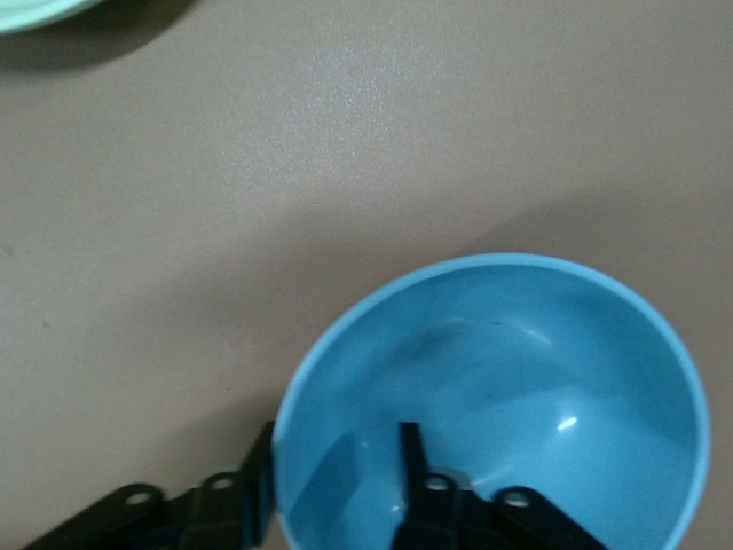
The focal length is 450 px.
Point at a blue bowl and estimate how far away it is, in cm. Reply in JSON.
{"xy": [543, 378], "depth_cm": 16.9}
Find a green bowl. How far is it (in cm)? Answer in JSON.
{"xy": [21, 22], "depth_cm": 13.4}
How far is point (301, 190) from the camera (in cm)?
16.9
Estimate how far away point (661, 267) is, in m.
0.178
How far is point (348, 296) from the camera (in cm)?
17.7
